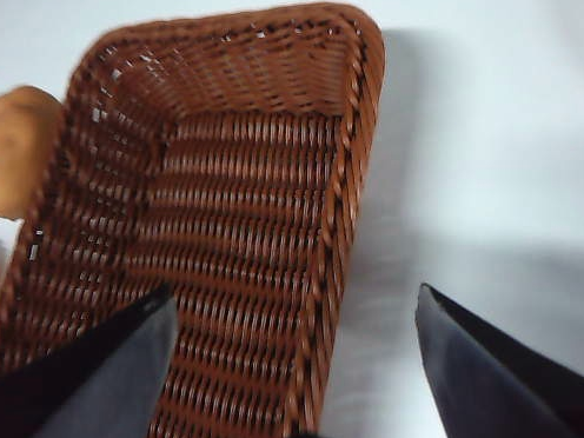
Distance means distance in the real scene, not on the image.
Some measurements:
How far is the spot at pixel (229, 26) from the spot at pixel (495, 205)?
16.1 cm

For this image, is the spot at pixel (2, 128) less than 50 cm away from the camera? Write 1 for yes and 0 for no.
1

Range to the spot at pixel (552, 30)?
26.0 cm

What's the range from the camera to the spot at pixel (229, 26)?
27.2 cm

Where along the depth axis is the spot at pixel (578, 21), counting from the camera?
25.5 cm

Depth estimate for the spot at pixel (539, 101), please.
25.4 cm

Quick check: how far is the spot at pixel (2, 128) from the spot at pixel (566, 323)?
34.8 cm

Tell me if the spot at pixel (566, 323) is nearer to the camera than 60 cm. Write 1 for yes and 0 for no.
1

